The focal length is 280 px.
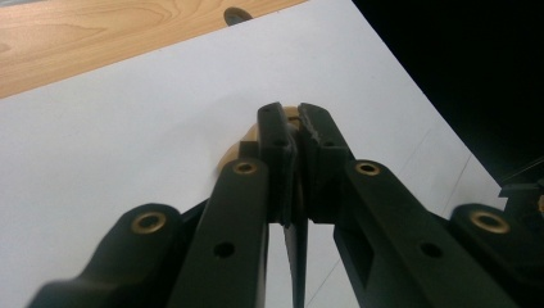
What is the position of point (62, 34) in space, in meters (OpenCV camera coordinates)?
(-0.208, -0.119, 0.274)

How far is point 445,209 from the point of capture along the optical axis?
425 mm

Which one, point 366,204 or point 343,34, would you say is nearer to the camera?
point 366,204

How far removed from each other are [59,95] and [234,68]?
176 mm

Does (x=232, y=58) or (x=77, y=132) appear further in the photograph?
(x=232, y=58)

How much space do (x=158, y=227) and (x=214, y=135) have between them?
234mm

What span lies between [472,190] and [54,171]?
587 millimetres

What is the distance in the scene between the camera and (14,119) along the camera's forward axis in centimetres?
21.4

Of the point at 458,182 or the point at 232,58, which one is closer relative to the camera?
the point at 232,58

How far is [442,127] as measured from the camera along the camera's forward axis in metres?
0.510

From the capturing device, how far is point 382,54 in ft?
1.666

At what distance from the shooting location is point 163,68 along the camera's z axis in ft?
0.951

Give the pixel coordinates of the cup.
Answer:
(249, 136)

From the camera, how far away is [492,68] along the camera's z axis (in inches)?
25.73

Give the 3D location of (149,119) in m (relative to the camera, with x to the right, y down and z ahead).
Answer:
(-0.115, -0.032, 0.263)

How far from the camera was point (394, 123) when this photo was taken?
0.444m

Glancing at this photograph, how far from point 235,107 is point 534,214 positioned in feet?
1.429

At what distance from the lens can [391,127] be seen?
1.435 feet
